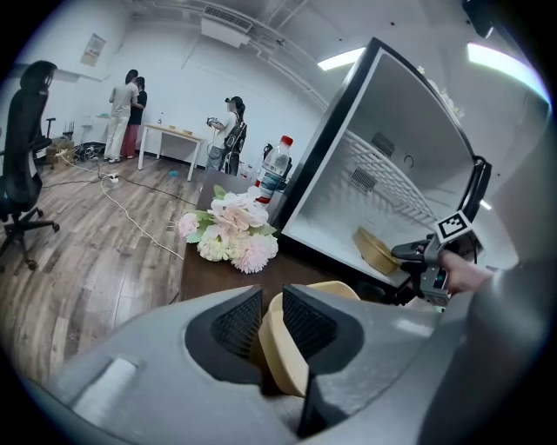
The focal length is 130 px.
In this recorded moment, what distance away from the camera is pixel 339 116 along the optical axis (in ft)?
0.519

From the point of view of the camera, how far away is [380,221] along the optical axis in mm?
416

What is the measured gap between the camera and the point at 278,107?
2.472m

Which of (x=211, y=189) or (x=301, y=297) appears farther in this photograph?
(x=211, y=189)

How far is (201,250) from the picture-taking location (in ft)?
0.523

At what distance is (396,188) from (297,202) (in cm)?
31.1

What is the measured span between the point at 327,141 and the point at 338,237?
259mm

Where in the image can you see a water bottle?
(272, 169)

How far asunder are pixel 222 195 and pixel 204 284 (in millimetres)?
148

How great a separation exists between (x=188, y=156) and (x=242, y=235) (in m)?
3.380

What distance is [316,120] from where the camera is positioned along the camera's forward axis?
281.0 cm

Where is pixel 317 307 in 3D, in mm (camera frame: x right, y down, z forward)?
(26, 53, 70)

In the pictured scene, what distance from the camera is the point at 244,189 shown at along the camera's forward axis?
1.670ft

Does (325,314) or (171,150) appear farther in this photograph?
(171,150)

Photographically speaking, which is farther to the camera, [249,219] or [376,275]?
[376,275]

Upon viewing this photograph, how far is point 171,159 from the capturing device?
2409 millimetres

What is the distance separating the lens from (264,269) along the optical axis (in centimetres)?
21.0

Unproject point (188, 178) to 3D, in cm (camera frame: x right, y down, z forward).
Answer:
(-154.6, -74.8, 203.9)
